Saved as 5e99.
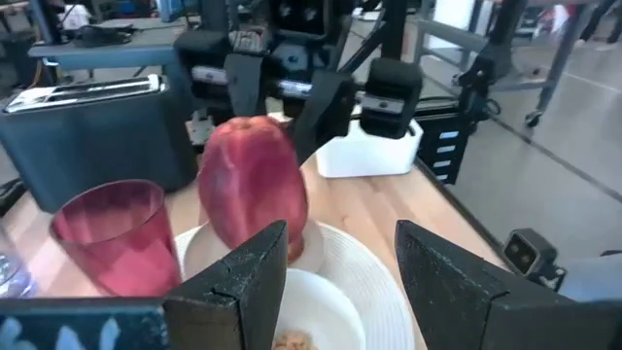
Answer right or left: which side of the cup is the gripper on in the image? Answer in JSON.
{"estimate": "right"}
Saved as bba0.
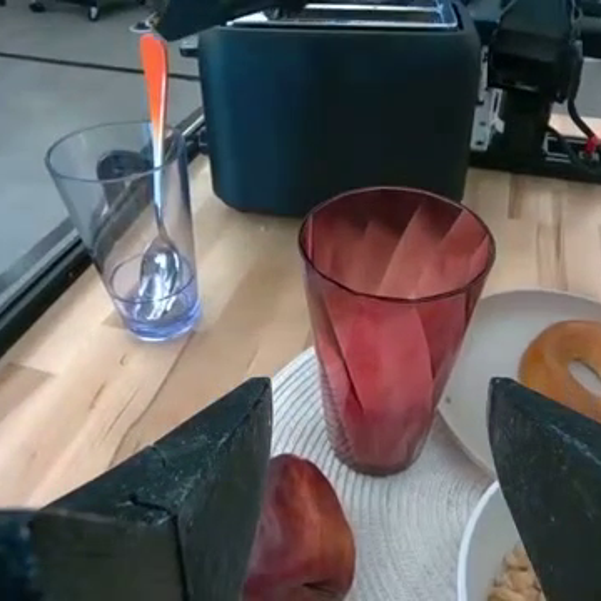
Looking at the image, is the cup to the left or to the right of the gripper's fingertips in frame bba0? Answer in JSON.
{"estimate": "right"}
